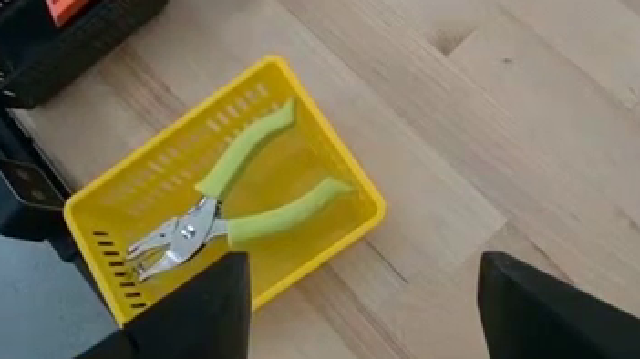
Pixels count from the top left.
**Question:** Which is closest to the camera between pixel (476,183) and pixel (50,143)?
**Answer:** pixel (476,183)

**Question:** Which is closest to the camera between pixel (141,33) and pixel (197,290)?
**Answer:** pixel (197,290)

**Question:** Distance from pixel (141,33) to pixel (197,290)? Measure in m. Round it. Leave out the unit.
**Answer:** 0.37

**Question:** Any idea how far pixel (385,20) is from pixel (50,143)? Measure in m. Round it. Leave out the unit.
**Answer:** 0.25

**Question:** Give me the depth of pixel (385,20). Measure in m. Round it. Leave out the unit.
**Answer:** 0.38

**Question:** the depth at pixel (531,124)? Measure in m. Round it. Leave out the unit.
**Answer:** 0.35

**Question:** Pixel (17,235): less than 0.6m from camera?
**Answer:** yes

**Question:** what is distance between pixel (17,235) and pixel (476,183)
Measure in m. Round it. Leave out the unit.
**Answer:** 0.28

